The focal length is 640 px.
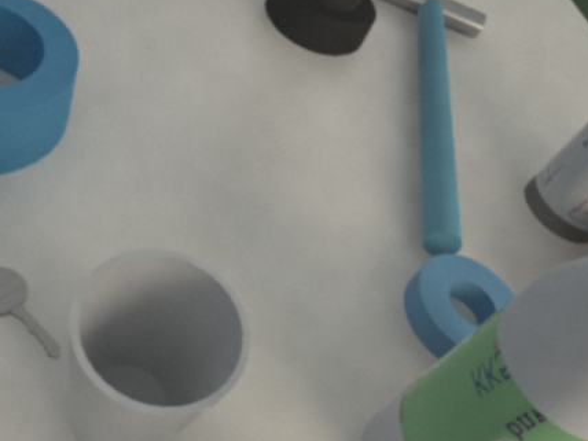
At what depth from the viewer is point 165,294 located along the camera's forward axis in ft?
0.892

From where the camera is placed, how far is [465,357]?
26.9 centimetres

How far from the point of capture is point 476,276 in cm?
41.6

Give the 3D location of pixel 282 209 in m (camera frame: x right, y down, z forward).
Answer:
(-0.008, -0.007, 0.413)

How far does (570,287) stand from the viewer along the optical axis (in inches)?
9.05

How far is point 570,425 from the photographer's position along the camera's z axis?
234 mm

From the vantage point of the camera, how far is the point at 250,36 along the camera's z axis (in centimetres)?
52.1

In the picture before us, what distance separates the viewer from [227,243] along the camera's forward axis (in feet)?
1.242

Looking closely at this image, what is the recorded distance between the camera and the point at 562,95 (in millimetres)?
663

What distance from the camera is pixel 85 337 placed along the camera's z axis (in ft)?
0.850

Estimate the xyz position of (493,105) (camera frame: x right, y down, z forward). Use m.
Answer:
(0.182, -0.106, 0.599)
